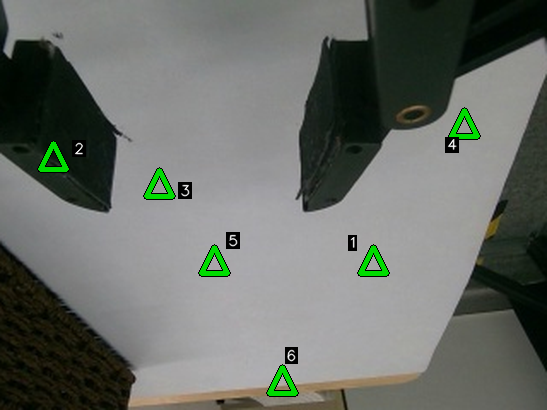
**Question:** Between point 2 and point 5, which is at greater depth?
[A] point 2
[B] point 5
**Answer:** B

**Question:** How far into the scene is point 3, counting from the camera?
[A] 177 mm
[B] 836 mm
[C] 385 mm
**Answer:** A

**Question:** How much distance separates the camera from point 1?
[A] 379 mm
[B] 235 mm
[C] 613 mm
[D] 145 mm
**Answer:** B

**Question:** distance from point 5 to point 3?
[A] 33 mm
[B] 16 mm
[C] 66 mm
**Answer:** C

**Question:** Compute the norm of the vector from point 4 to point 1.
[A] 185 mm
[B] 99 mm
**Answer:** B

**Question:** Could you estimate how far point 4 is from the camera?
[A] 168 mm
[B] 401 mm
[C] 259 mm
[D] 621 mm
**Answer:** A

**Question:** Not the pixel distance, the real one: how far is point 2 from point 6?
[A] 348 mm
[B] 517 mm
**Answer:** A

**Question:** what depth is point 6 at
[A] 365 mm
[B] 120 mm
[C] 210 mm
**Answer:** A

